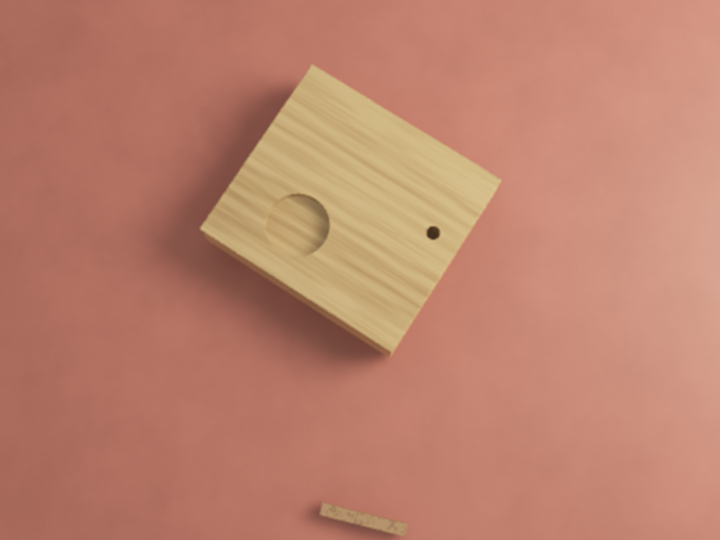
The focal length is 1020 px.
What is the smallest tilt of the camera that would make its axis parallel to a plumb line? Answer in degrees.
10 degrees.
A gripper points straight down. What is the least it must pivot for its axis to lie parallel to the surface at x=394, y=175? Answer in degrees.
90 degrees.
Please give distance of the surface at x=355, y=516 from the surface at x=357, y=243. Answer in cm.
19.0 centimetres.
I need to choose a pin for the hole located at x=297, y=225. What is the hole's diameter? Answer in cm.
4.6 centimetres.
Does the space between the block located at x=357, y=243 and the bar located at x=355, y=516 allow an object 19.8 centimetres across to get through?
Nope.
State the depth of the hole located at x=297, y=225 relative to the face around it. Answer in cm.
0.8 centimetres.
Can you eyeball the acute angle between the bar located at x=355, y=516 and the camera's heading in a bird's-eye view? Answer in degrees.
76 degrees.
